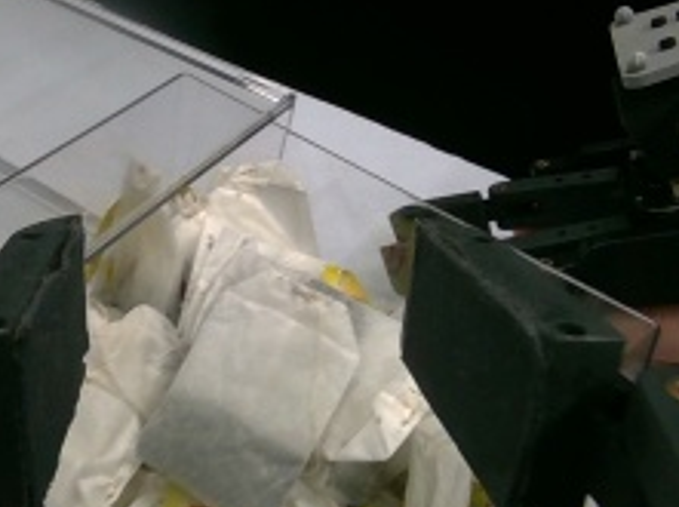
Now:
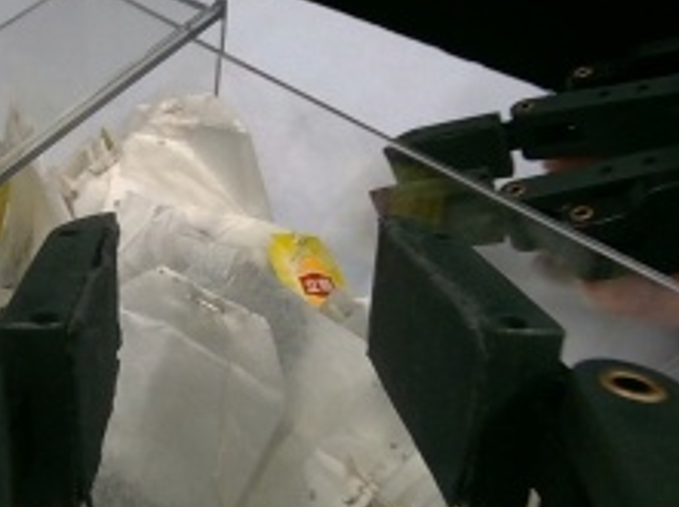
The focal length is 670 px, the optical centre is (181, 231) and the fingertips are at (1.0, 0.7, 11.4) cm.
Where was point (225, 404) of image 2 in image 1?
[316, 362]
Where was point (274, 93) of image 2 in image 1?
[325, 166]
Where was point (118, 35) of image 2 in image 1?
[216, 117]
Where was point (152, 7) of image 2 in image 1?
[241, 98]
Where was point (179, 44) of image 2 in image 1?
[264, 125]
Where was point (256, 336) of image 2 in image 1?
[338, 316]
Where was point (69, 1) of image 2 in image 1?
[175, 90]
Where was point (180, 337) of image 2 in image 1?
[282, 318]
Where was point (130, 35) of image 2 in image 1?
[226, 117]
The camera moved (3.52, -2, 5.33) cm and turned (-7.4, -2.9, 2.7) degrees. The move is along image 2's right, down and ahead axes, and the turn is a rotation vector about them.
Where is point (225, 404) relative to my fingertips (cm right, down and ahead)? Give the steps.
Same point in image 1: (316, 362)
Lens distortion: small
Corrected for the turn = (316, 362) rotated by (7.4, 2.9, -2.7) degrees = (353, 268)
Shift in y = 268 - 404 = -136 px
Pixels from centre = 268 - 231 = 37 px
Depth = (focal length · move down - pixels from centre · move ahead) / shift = (670 · (-2) - 37 · 5.33) / (-136) = (-1340 - 197.21) / (-136) = -1537.21 / (-136) = 11.3 cm
Right of the camera = (x - centre x) · depth / focal length = (225 - 181) · 11.3 / 670 = 0.7 cm
Down from the camera = (y - centre y) · depth / focal length = (404 - 231) · 11.3 / 670 = 2.9 cm
Offset = (right, down, depth) - fingertips = (0.7, 2.9, 11.3) - (1.0, 0.7, 11.4) = (-0.3, 2.2, -0.1) cm
Between the fingers? no
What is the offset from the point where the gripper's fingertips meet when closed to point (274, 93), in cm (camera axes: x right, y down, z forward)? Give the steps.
Same point in image 1: (325, 166)
Lens distortion: small
Corrected for the turn = (325, 166) rotated by (7.4, 2.9, -2.7) degrees = (359, 68)
Shift in x = 359 - 274 = 85 px
Pixels from centre = 359 - 181 = 178 px
Depth = (focal length · move right - pixels from centre · move ahead) / shift = (670 · 3.52 - 178 · 5.33) / 85 = (2358.4 - 948.74) / 85 = 1409.66 / 85 = 16.6 cm
Right of the camera = (x - centre x) · depth / focal length = (274 - 181) · 16.6 / 670 = 2.3 cm
Down from the camera = (y - centre y) · depth / focal length = (93 - 231) · 16.6 / 670 = -3.4 cm
Offset = (right, down, depth) - fingertips = (2.3, -3.4, 16.6) - (1.0, 0.7, 11.4) = (1.3, -4.1, 5.2) cm
Between the fingers? no
